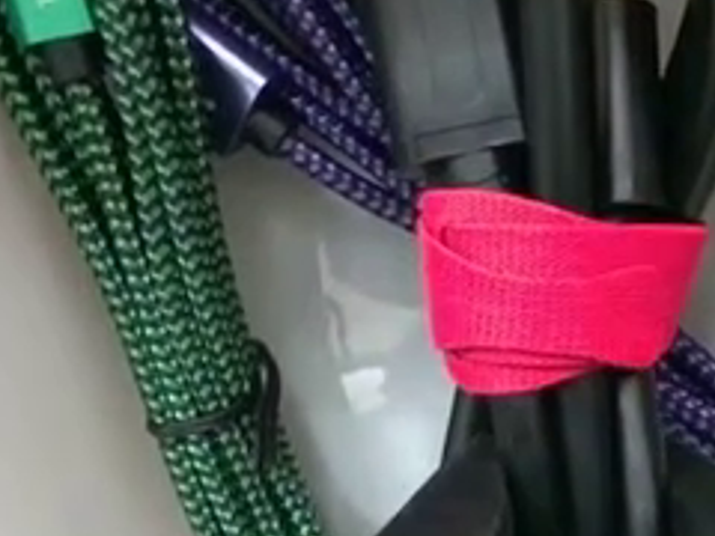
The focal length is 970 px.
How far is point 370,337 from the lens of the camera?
0.477 ft

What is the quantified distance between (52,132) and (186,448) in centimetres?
4.5

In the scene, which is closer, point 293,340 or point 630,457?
point 630,457

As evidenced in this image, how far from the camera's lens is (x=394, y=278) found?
14.2 cm

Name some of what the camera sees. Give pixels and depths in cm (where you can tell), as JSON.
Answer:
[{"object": "green braided cable", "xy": [147, 275]}, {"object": "red strap", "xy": [555, 221], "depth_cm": 8.6}]

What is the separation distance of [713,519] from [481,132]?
4.0cm

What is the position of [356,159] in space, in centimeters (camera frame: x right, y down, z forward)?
(0.0, -1.4, 12.8)

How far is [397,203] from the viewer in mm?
128

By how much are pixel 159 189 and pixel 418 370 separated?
1.77 inches

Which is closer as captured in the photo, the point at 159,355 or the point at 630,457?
the point at 630,457

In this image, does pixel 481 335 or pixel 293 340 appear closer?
pixel 481 335

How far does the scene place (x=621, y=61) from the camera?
9.0 cm

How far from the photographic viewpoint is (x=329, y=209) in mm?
143

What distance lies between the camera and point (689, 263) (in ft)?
0.288

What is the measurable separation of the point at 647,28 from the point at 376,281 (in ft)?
0.207

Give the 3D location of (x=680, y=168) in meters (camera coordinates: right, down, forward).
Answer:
(0.032, -0.010, 0.092)

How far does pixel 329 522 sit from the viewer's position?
0.154m

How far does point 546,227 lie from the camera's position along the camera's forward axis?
0.279 feet
